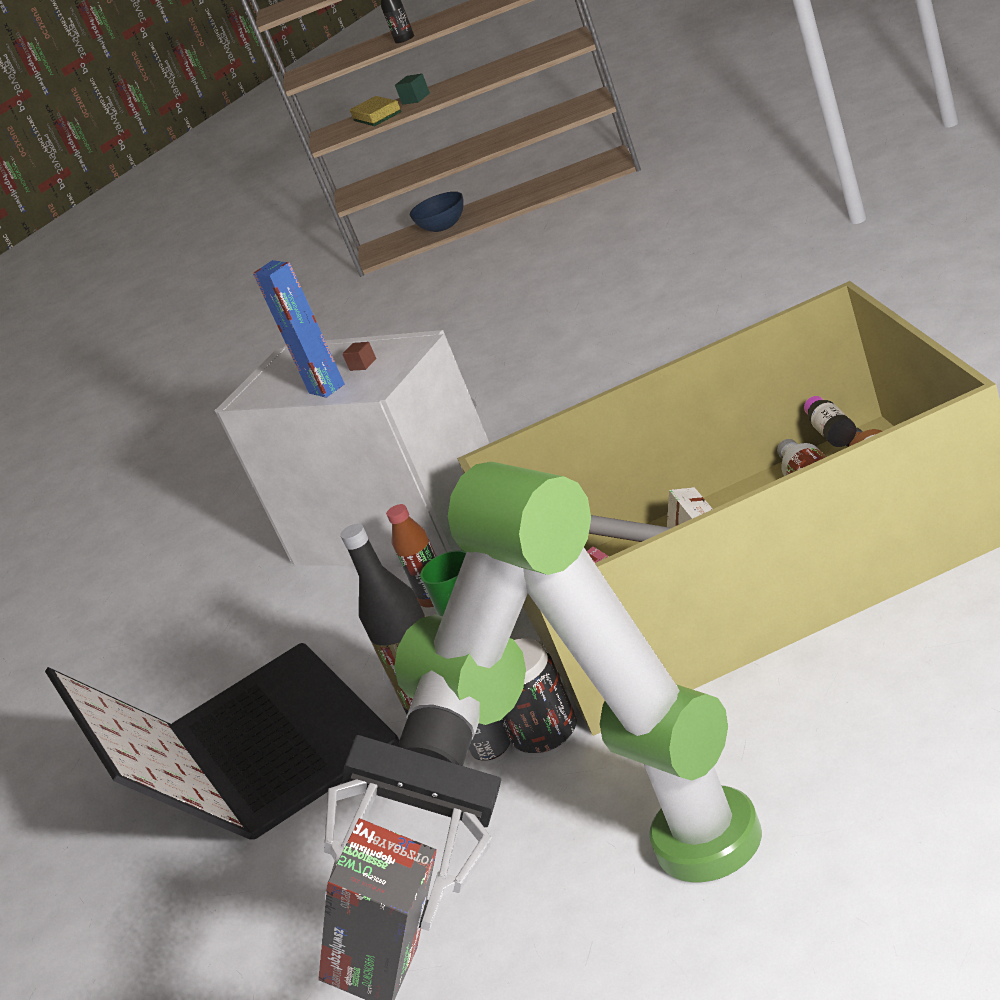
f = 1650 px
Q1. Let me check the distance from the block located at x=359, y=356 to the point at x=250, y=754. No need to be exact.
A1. Approximately 0.6 metres.

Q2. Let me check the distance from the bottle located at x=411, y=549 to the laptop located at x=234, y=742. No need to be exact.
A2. Approximately 0.4 metres.

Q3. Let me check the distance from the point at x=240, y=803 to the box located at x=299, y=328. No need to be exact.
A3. Approximately 0.7 metres.

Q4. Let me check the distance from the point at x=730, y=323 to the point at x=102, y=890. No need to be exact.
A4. Approximately 1.4 metres.

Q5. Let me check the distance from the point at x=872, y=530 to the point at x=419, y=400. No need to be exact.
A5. Approximately 0.7 metres.

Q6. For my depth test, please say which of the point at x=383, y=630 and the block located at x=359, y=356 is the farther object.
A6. The block located at x=359, y=356.

